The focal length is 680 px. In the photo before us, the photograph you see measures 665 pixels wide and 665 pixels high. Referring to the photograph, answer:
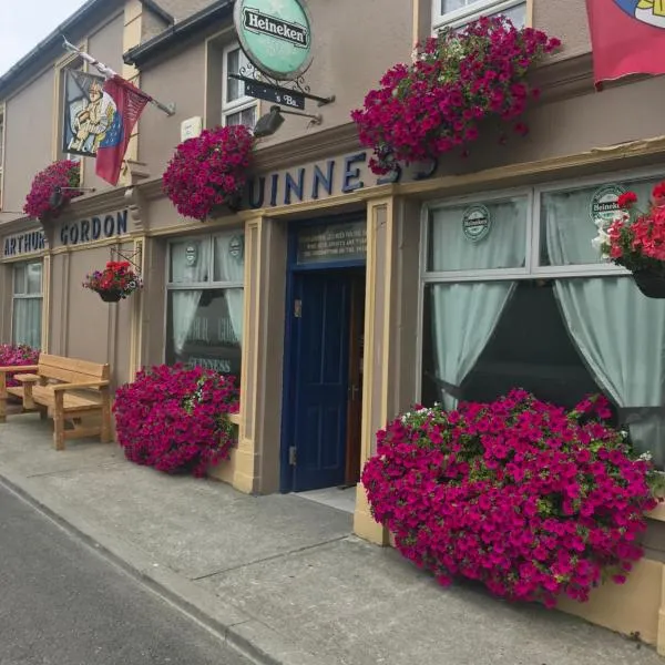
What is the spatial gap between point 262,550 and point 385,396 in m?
1.50

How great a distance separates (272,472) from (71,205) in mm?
5856

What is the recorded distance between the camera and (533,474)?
393 cm

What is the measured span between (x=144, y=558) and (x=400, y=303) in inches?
106

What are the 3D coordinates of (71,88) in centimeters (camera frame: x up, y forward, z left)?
(319, 883, 341)

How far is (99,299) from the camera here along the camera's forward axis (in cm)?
964

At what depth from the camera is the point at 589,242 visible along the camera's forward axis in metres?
4.45

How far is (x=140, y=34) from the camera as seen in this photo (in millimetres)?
9008

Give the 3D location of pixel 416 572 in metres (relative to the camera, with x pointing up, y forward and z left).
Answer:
(-1.65, 4.63, -0.57)

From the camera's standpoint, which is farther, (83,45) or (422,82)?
(83,45)

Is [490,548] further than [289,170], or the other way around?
[289,170]

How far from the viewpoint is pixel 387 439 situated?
488 centimetres

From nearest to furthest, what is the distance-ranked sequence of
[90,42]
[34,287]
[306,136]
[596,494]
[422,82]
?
[596,494] → [422,82] → [306,136] → [90,42] → [34,287]

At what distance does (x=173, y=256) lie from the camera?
8594 millimetres

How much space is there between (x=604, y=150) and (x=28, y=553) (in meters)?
4.85

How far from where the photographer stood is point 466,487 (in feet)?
13.6

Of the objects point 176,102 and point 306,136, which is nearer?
point 306,136

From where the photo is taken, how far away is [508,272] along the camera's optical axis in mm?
4855

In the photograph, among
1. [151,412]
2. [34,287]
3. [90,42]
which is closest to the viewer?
[151,412]

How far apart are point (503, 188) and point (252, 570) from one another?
3220mm

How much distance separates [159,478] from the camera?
7.06 m

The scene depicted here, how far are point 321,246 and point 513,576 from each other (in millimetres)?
3675

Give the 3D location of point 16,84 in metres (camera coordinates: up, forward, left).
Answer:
(4.66, 12.71, 5.95)
